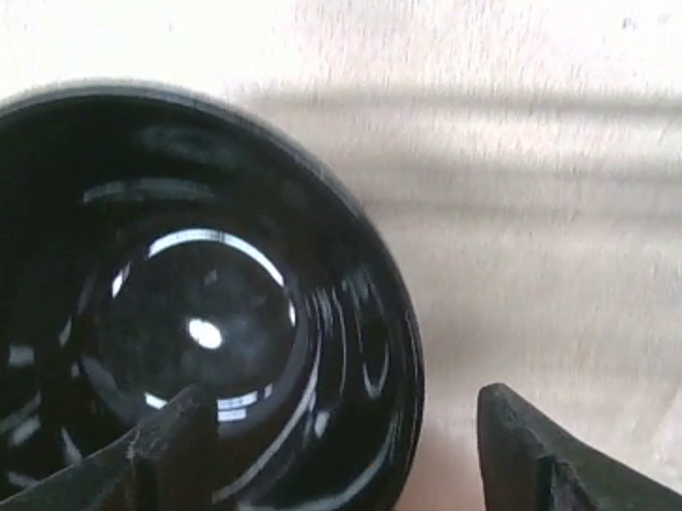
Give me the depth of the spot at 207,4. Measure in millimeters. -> 186
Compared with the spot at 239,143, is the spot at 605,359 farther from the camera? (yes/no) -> yes
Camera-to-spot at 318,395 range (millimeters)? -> 172
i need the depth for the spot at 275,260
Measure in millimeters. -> 182
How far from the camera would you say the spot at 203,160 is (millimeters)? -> 154
